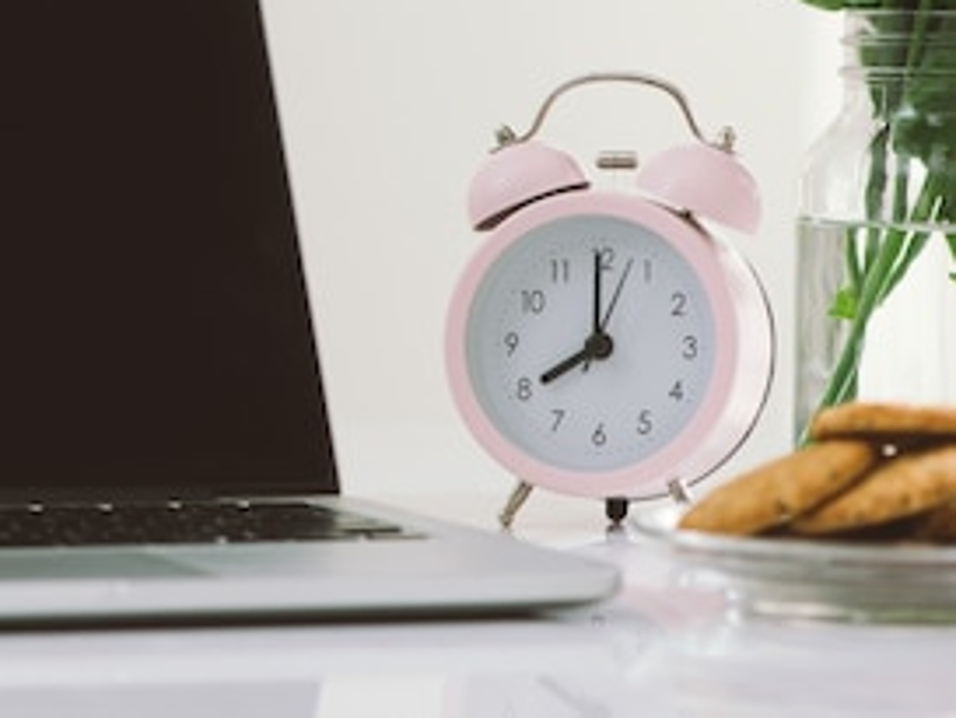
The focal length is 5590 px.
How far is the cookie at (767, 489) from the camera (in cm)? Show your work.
Edges: (684, 530), (877, 446)
Actual size ≈ 5.3 cm
Size in pixels = √((877 − 684)² + (530 − 446)²) = 210 px
Distance from the camera = focal length × actual size ÷ size in pixels = 5590 × 5.3 ÷ 210 = 141.1 cm
